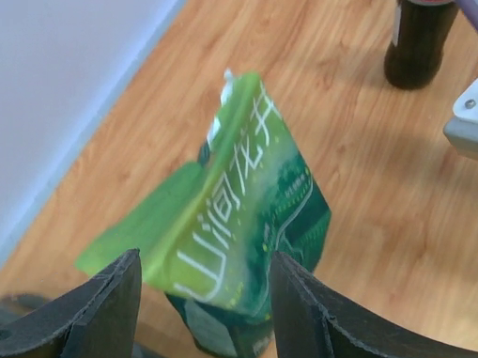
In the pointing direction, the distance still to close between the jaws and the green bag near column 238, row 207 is eleven centimetres.
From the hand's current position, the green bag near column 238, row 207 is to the right.
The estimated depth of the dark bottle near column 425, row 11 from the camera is forty centimetres.
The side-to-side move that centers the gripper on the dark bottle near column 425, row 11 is twenty-two centimetres right.
